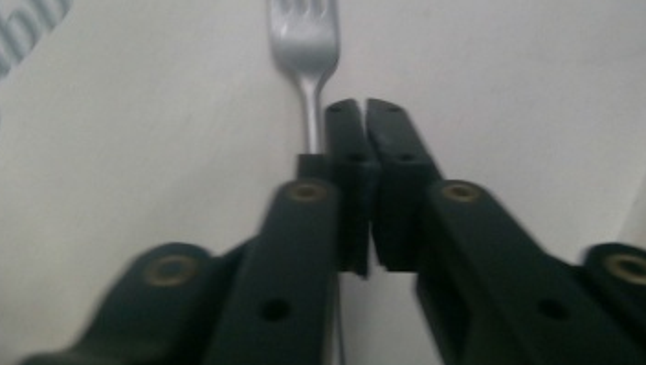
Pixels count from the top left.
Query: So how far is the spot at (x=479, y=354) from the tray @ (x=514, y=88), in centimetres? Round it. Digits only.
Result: 12
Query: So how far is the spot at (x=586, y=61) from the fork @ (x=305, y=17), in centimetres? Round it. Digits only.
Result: 11
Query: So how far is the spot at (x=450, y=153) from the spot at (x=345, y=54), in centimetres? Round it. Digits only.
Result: 5
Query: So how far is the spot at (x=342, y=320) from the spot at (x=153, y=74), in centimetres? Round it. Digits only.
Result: 10
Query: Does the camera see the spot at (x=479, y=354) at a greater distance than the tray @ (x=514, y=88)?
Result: no
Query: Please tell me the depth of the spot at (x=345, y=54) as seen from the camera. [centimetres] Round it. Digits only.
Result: 14
